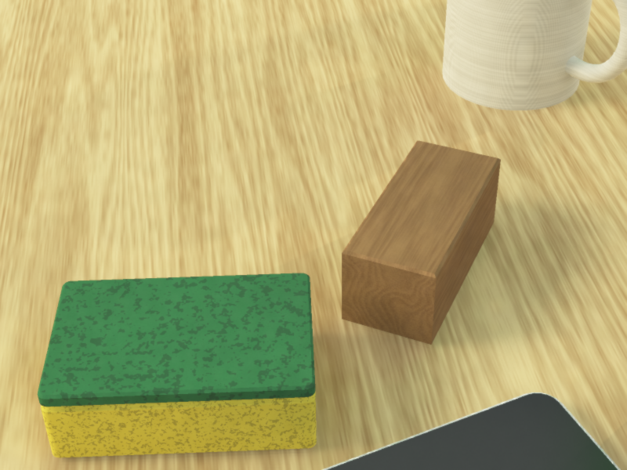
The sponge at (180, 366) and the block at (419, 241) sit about 11.3 cm from each other.
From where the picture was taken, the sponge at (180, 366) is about 38.4 cm away.
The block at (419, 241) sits 43.3 cm from the camera.
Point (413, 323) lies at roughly 43.5 cm from the camera.
